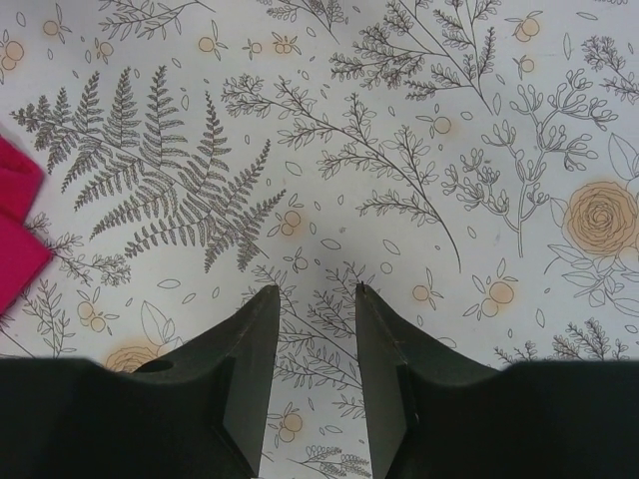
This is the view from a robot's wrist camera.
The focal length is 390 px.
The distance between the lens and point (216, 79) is 21.2 centimeters.
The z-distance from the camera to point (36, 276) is 21.5 centimeters.
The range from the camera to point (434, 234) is 20.7 centimeters.
